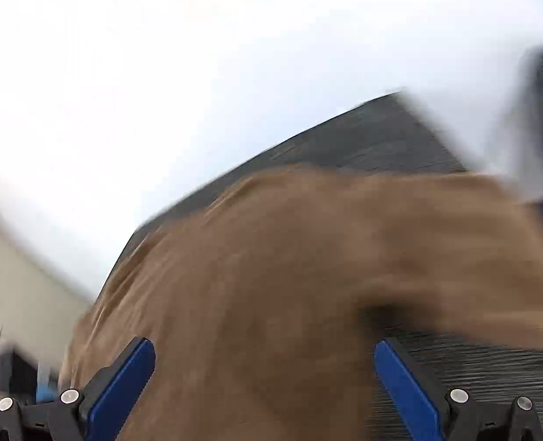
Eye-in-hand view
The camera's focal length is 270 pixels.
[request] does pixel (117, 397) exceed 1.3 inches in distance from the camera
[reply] Yep
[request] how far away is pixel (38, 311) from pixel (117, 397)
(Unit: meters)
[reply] 1.339 meters
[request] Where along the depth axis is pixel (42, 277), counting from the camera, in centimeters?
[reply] Close to 89.9 centimeters.
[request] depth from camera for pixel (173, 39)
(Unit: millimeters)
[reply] 358 millimeters, roughly.
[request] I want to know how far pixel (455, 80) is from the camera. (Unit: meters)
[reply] 0.343 meters from the camera.
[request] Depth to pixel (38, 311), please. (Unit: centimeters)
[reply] Roughly 84.4 centimeters.
